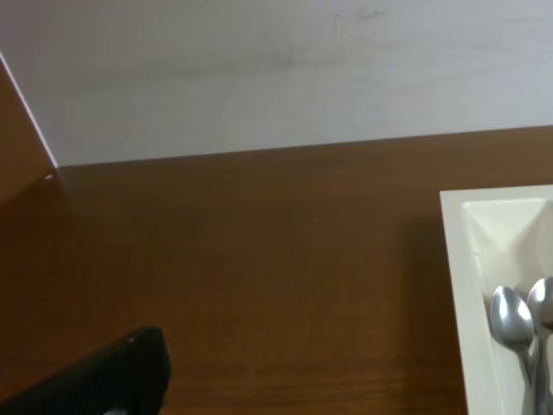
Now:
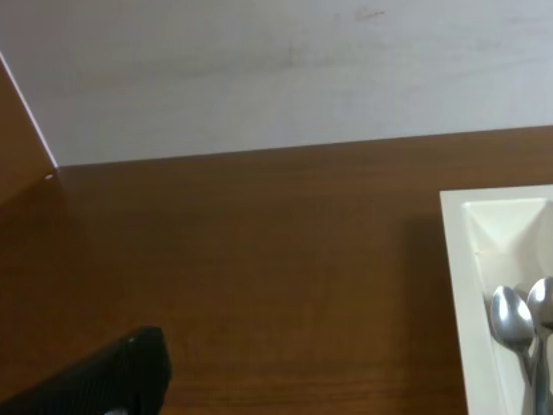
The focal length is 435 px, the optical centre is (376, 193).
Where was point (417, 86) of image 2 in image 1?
[417, 85]
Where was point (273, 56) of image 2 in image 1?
[273, 56]
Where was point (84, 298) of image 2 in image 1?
[85, 298]
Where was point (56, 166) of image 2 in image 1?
[56, 166]
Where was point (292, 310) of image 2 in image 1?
[293, 310]
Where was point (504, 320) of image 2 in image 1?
[504, 320]
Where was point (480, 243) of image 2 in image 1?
[480, 243]
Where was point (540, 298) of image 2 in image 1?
[540, 298]
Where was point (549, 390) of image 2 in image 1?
[549, 390]
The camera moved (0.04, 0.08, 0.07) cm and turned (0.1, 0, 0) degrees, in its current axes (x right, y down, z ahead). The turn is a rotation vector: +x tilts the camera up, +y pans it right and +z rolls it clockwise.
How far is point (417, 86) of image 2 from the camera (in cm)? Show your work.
Same point in image 1: (417, 85)
Lens distortion: small
With the camera's turn undone = (417, 85) rotated by (-0.1, 0, 0) degrees = (417, 86)
Shift in x = 417 − 417 = 0 px, too small to triangulate
Estimated depth ≈ 58.4 cm
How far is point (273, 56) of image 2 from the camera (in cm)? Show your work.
Same point in image 1: (273, 56)
Lens distortion: small
With the camera's turn undone = (273, 56) rotated by (-0.1, 0, 0) degrees = (273, 57)
Shift in y = 57 − 56 = 1 px, too small to triangulate
Estimated depth ≈ 57.4 cm
